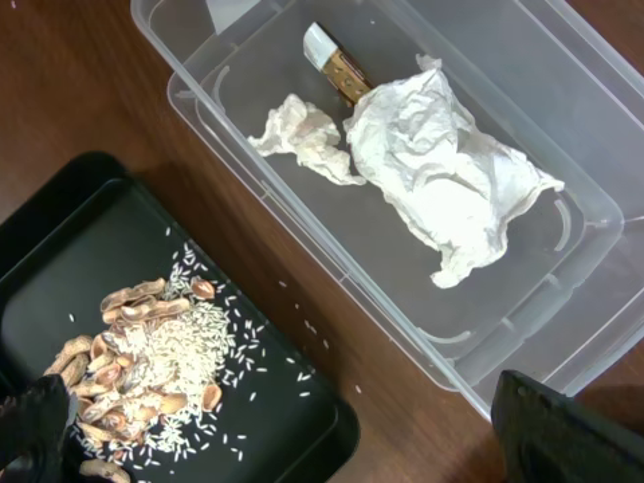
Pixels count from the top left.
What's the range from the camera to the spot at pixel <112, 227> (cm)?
32.0 centimetres

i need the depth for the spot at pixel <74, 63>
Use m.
0.336 metres

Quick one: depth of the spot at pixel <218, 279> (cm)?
31.9 centimetres

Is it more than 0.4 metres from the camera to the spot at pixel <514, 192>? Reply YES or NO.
NO

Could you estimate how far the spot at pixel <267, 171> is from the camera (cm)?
27.9 centimetres

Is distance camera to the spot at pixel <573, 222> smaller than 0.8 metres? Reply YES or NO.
YES

